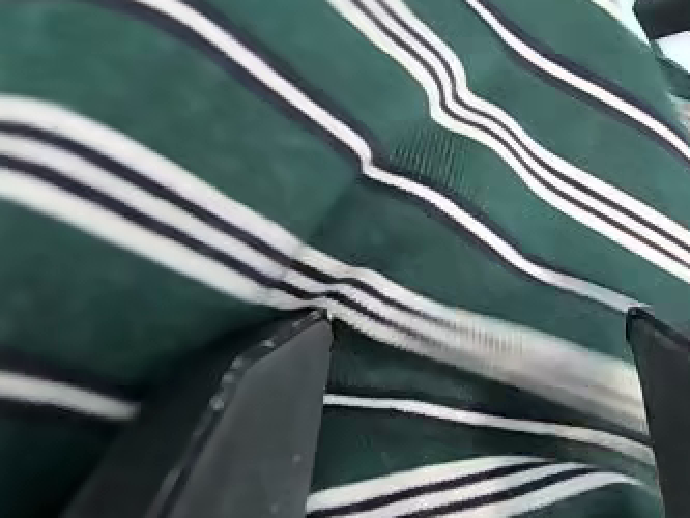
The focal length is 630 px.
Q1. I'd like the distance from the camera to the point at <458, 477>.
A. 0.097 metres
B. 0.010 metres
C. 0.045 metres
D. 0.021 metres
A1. A. 0.097 metres

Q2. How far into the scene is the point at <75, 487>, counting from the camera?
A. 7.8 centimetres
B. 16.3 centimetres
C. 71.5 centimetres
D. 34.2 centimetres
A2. A. 7.8 centimetres

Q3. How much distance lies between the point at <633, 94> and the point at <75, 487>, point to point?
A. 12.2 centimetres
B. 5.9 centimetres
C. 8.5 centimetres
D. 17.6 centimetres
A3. A. 12.2 centimetres

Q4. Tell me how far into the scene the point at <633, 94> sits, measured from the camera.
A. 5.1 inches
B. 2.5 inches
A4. A. 5.1 inches

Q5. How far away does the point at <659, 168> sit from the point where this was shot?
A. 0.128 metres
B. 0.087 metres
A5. A. 0.128 metres

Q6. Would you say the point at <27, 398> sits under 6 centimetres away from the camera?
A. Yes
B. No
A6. B. No

